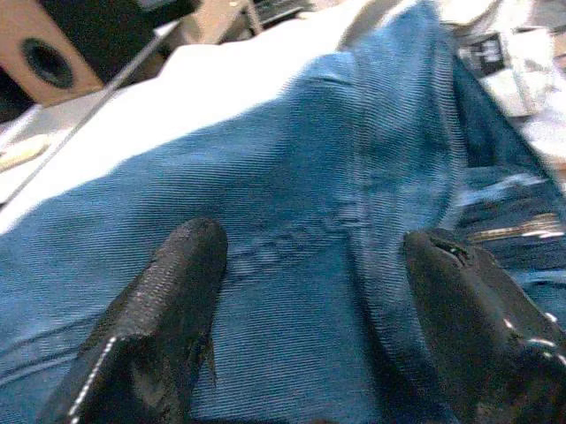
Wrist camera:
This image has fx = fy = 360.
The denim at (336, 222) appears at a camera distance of 112 mm.
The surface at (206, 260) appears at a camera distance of 86 mm.
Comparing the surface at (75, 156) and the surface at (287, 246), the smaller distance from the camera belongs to the surface at (287, 246).
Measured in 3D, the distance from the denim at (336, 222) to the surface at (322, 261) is 13 mm.
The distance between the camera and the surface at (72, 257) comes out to 107 mm.
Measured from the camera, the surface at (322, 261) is 111 mm away.
